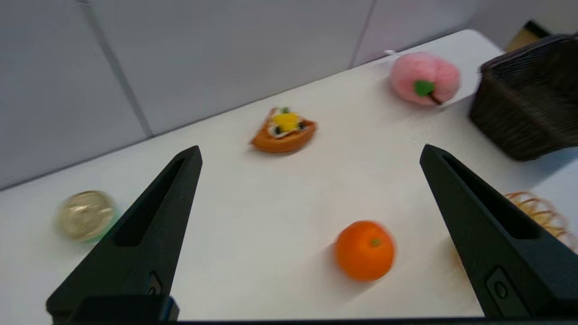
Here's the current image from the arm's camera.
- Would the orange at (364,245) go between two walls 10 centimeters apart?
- Yes.
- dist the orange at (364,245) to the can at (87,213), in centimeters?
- Approximately 34.6 centimeters.
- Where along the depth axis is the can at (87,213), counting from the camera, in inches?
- Approximately 14.3 inches.
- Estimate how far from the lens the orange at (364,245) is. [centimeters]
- Approximately 34.9 centimeters.
